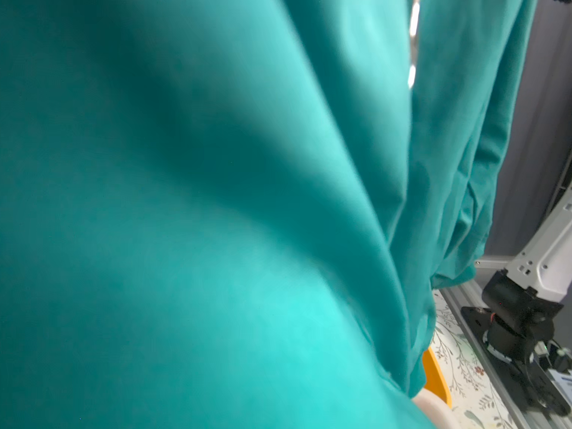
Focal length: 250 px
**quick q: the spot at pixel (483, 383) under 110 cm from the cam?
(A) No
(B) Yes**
B

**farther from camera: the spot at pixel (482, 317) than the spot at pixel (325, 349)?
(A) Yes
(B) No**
A

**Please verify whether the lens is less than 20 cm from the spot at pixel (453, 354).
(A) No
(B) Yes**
A

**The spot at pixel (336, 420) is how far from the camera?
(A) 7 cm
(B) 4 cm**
A

